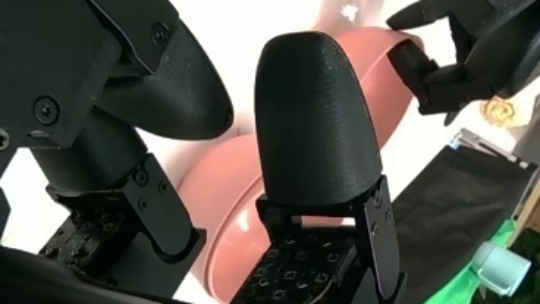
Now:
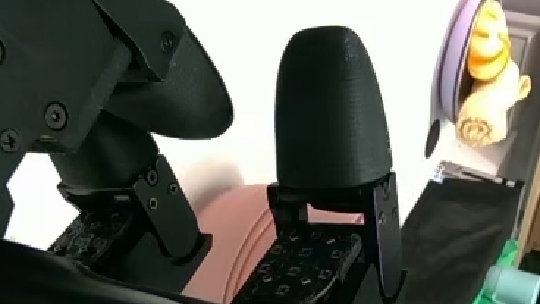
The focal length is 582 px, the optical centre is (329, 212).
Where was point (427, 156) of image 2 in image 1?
[447, 124]
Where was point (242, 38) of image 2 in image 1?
out of view
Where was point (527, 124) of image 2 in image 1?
out of view
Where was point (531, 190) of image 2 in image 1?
out of view
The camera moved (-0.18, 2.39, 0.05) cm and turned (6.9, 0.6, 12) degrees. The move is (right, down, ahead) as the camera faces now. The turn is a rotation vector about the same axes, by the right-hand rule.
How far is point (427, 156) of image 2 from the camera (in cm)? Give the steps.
Same point in image 1: (447, 124)
Lens distortion: small
With the camera's turn undone = (447, 124) rotated by (-6.9, -0.6, -12) degrees = (426, 173)
Parallax in y = 173 − 156 = 17 px
Pixels from centre = 173 − 212 = -39 px
Depth = (focal length × move down − pixels from centre × move ahead) ÷ parallax = (582 × 2.39 − (-39) × 0.05) ÷ 17 = (1390.98 − (-1.95)) ÷ 17 = 1392.93 ÷ 17 = 81.9 cm
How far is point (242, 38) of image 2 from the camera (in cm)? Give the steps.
Same point in image 1: out of view, so can't triangulate
Estimated depth ≈ 36.6 cm
